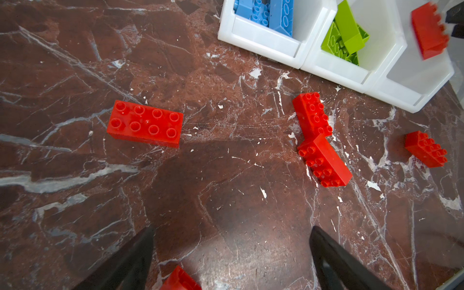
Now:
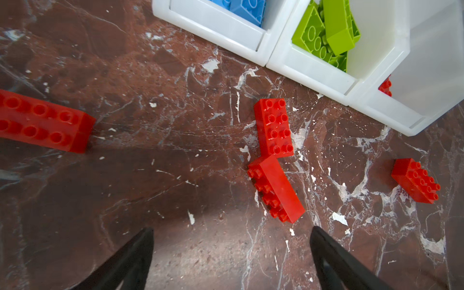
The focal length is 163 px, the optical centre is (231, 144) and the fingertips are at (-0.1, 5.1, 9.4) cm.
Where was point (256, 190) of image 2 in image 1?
[307, 167]
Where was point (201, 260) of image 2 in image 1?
[277, 227]
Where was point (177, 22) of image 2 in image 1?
[235, 42]
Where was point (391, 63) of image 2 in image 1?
[394, 55]
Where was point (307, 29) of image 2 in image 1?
[330, 38]
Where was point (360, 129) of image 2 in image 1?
[373, 112]
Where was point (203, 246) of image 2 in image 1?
[276, 215]
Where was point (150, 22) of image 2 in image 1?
[208, 45]
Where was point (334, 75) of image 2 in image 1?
[352, 70]
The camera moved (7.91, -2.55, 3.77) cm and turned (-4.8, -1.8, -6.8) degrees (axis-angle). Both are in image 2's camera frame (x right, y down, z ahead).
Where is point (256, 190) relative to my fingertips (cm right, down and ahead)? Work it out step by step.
Match in image 1: (307, 167)
Lens distortion: small
Corrected for the turn = (307, 167) rotated by (4.8, 1.8, 6.8) degrees = (310, 163)
Disparity in x = 310 - 256 = 54 px
Pixels from centre = 310 - 231 = 79 px
Depth = (focal length · move right - pixels from centre · move ahead) / disparity = (163 · 7.91 - 79 · 3.77) / 54 = (1289.33 - 297.83) / 54 = 991.5 / 54 = 18.4 cm
Right of the camera ≈ 2.9 cm
Down from the camera ≈ 4.9 cm
Offset = (right, down, depth) - fingertips = (2.9, 4.9, 18.4) - (-0.1, 5.1, 9.4) = (3.0, -0.2, 9.0) cm
Would the fingertips close on that exact spot? no
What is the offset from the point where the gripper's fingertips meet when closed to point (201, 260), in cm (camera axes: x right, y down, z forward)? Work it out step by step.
Match in image 1: (277, 227)
Lens distortion: small
Corrected for the turn = (277, 227) rotated by (4.8, 1.8, 6.8) degrees = (272, 216)
Disparity in x = 272 - 201 = 71 px
Pixels from centre = 272 - 231 = 41 px
Depth = (focal length · move right - pixels from centre · move ahead) / disparity = (163 · 7.91 - 41 · 3.77) / 71 = (1289.33 - 154.57) / 71 = 1134.76 / 71 = 16.0 cm
Right of the camera ≈ -2.9 cm
Down from the camera ≈ 10.7 cm
Offset = (right, down, depth) - fingertips = (-2.9, 10.7, 16.0) - (-0.1, 5.1, 9.4) = (-2.8, 5.6, 6.6) cm
Would the fingertips close on that exact spot? no
